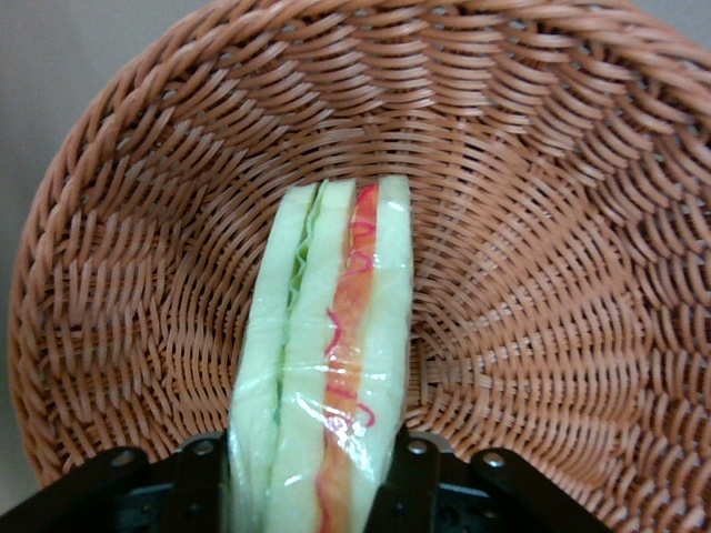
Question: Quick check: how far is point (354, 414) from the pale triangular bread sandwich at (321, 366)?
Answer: 0.016 m

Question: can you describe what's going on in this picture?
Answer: a plastic-wrapped sandwich with pale bread, a green leafy layer and an orange-red filling is held between black gripper jaws. behind it is a round brown woven basket, with a plain grey surface showing at the corners.

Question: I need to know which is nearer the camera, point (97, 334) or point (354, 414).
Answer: point (354, 414)

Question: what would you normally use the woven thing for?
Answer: holding or carrying things

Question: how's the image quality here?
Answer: a bit soft and grainy, with some glare

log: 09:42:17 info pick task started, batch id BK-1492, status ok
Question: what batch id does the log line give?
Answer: BK-1492

